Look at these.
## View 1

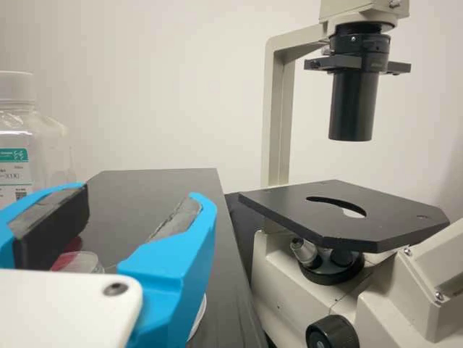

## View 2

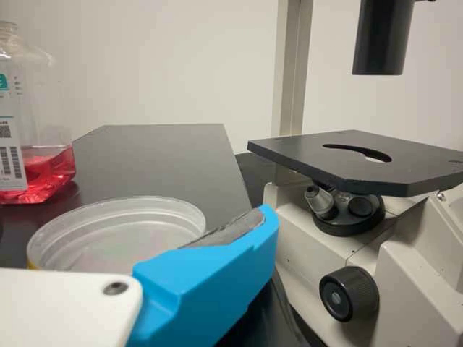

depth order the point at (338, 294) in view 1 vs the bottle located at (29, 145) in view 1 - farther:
point at (338, 294) in view 1
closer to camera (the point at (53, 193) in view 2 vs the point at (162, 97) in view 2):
point at (53, 193) in view 2
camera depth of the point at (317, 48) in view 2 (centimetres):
92.6
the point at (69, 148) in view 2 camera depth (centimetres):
31.5
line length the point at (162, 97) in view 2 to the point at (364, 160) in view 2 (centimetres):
76.4
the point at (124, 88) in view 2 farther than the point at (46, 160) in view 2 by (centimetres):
66.0
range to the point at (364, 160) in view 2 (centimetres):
30.8
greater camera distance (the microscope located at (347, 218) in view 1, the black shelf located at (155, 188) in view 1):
black shelf
